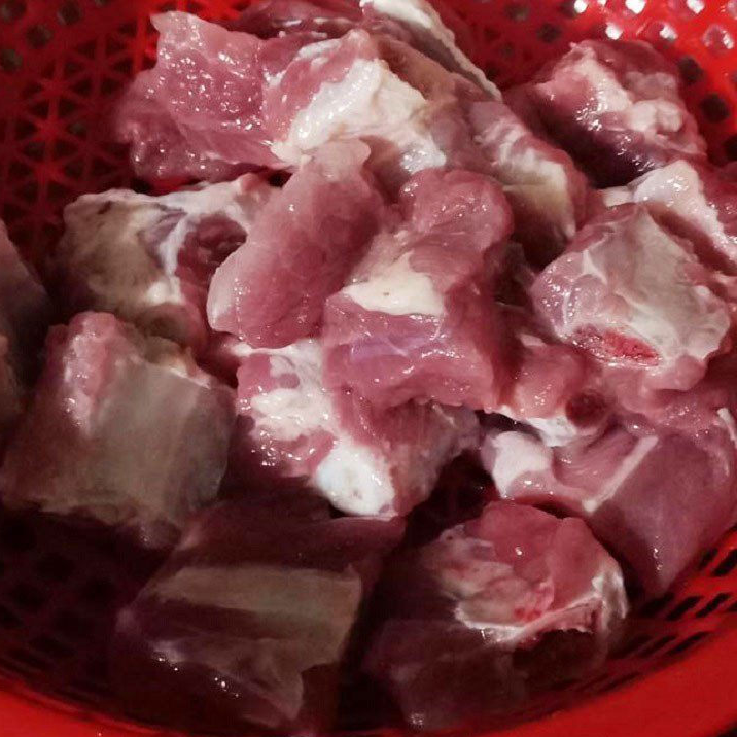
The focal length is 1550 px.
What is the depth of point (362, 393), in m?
0.30
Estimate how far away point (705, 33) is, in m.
0.37
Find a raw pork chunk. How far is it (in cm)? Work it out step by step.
Position in the image: (289, 102)
Endpoints: (123, 102), (484, 96)
Span in the image = √((484 − 123)² + (102 − 96)²) = 361 px
Actual span ≈ 7.5 cm
Distance from the camera = focal length × actual span / span in the image = 1550 × 7.5 / 361 = 32.2 cm
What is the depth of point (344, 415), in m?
0.30
